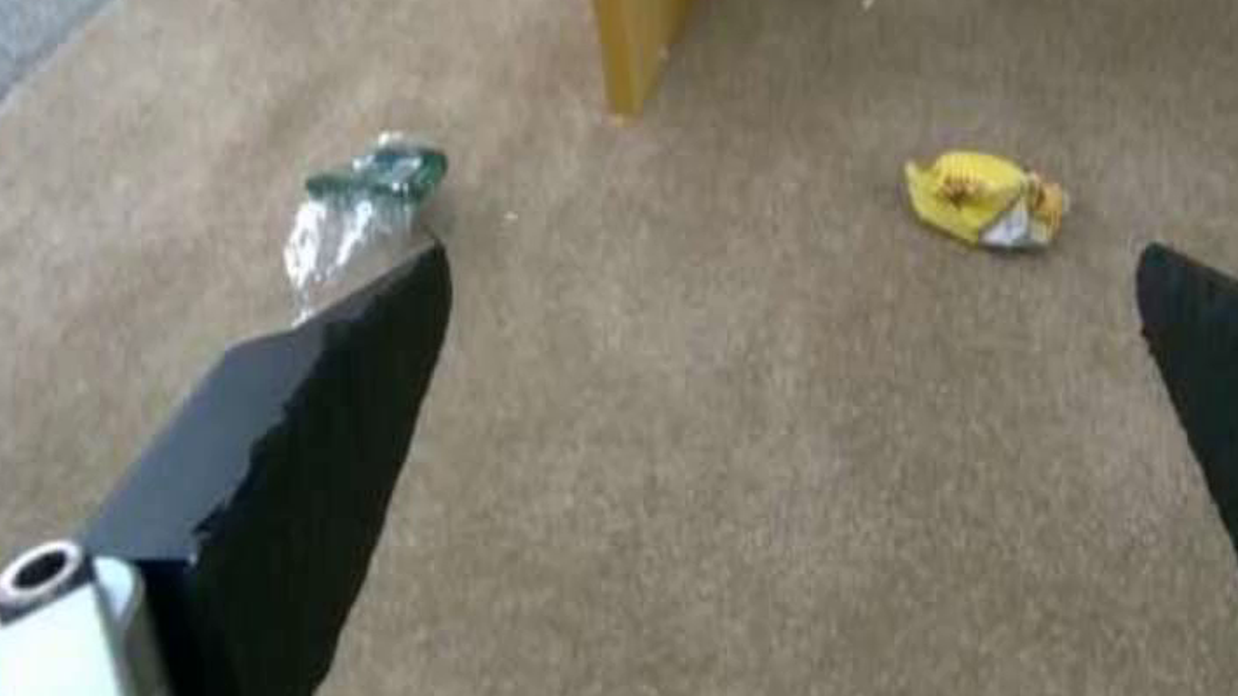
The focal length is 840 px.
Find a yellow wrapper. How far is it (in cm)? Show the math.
Location: (968, 196)
Opposite edges: (907, 184), (1063, 215)
Size in pixels = sqrt((1063 - 907)^2 + (215 - 184)^2) = 159 px
Physical size ≈ 10.0 cm
Depth = focal length * physical size / size in pixels = 840 * 10.0 / 159 = 52.8 cm
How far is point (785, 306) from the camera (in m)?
0.536
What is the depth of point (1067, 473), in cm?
45.4
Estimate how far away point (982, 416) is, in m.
0.479
